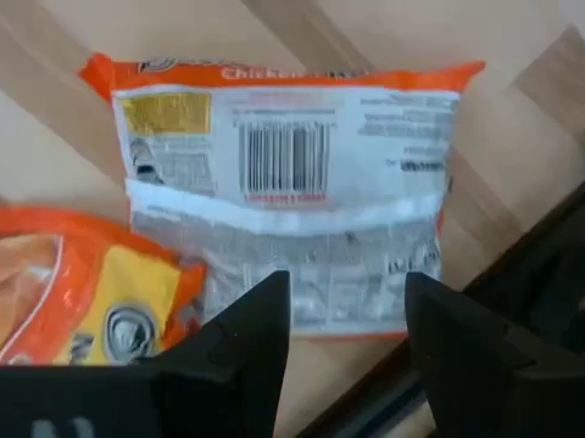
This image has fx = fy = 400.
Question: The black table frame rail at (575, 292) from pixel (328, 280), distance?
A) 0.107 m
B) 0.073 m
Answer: A

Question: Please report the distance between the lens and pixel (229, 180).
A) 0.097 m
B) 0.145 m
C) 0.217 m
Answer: B

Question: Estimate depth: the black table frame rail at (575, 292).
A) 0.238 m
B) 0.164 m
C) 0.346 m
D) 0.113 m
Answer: B

